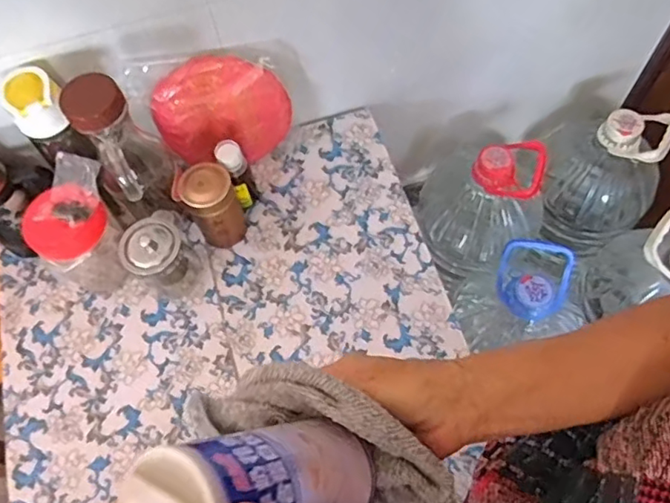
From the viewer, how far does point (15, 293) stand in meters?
0.81

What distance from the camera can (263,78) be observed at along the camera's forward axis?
74.4 cm

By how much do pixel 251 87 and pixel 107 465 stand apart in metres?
0.50

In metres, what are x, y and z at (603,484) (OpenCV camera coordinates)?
(0.143, 0.124, 0.304)

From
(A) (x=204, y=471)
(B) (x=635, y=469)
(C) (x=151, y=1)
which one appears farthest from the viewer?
(C) (x=151, y=1)

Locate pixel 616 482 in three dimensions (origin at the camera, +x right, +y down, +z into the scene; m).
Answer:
(0.146, 0.120, 0.297)

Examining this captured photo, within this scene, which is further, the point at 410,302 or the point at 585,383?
the point at 410,302

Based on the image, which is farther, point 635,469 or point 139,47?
point 139,47

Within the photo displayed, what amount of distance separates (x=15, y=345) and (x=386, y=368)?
2.077ft

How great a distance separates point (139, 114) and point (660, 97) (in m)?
0.82

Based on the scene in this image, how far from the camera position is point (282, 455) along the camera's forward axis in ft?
0.92

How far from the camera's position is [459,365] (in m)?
0.34

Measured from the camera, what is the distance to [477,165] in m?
0.93

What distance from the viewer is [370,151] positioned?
0.86 m

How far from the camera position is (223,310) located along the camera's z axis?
77.7 cm

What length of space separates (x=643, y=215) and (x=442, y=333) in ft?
1.73

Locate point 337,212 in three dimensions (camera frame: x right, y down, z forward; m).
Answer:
(0.004, -0.056, 0.826)

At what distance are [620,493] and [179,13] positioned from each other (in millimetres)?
626

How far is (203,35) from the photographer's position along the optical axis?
697 millimetres

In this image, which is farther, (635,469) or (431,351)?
(431,351)

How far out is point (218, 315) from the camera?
2.543 feet

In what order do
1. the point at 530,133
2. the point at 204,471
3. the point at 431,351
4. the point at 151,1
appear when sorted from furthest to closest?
the point at 530,133, the point at 431,351, the point at 151,1, the point at 204,471

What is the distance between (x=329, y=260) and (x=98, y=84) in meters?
0.35
